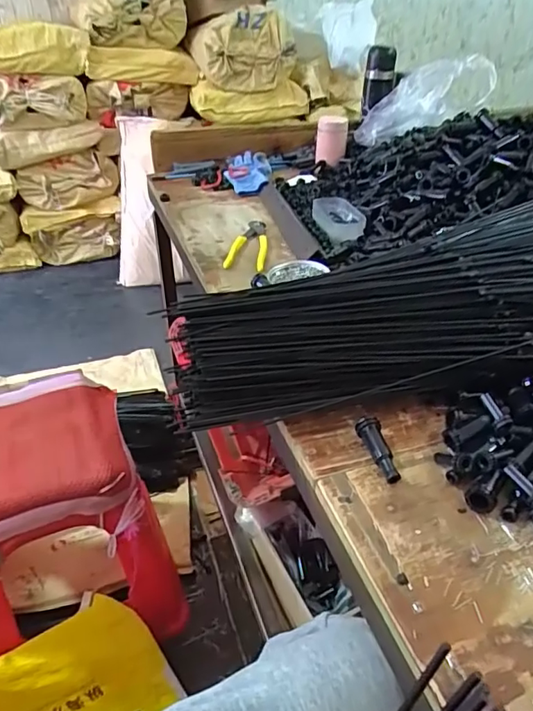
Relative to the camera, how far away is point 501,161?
806 mm

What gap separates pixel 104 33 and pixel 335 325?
1.81 m

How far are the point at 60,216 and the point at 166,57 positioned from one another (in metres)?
0.75

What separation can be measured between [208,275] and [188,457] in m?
0.72

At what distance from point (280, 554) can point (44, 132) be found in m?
1.73

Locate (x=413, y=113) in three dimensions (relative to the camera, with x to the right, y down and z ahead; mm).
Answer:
(293, -482, 1041)

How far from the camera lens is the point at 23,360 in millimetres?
1822

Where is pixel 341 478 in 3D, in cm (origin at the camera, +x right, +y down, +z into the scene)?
(6.8, 11.1, 46.8)

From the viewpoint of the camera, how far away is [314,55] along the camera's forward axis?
196.9 cm

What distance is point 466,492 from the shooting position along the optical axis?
45.0 centimetres

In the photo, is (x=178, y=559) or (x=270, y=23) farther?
(x=270, y=23)

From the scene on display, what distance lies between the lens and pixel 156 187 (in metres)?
1.06

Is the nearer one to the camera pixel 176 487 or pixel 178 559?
pixel 178 559

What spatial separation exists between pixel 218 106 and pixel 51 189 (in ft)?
2.44

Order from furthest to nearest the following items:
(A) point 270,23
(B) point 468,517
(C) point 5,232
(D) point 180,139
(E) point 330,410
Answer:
(C) point 5,232 → (A) point 270,23 → (D) point 180,139 → (E) point 330,410 → (B) point 468,517

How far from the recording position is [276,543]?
1.01m

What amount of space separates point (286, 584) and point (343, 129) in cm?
91.5

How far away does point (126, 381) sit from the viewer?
1.70m

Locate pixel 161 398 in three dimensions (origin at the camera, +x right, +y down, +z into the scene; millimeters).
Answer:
(-311, 128, 1545)

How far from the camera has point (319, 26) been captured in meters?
2.09

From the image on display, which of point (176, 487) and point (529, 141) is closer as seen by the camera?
point (529, 141)

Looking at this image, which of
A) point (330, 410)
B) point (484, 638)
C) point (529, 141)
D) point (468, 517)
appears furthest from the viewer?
point (529, 141)

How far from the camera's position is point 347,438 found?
507 millimetres
